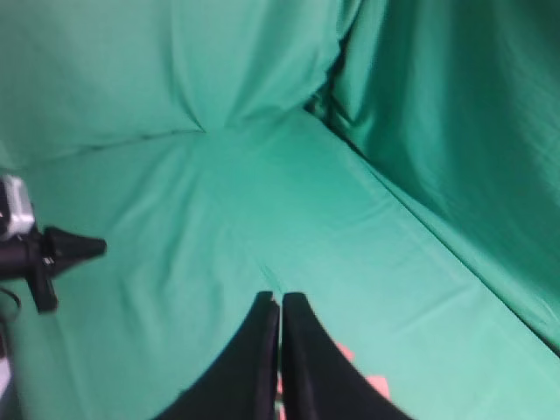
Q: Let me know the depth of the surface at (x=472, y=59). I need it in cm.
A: 73.3
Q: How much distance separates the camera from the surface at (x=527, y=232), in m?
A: 0.744
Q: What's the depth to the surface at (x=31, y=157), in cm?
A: 84.8
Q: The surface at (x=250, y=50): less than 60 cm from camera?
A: no
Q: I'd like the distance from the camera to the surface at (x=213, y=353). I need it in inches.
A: 24.8
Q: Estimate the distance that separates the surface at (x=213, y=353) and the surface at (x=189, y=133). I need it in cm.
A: 55.5
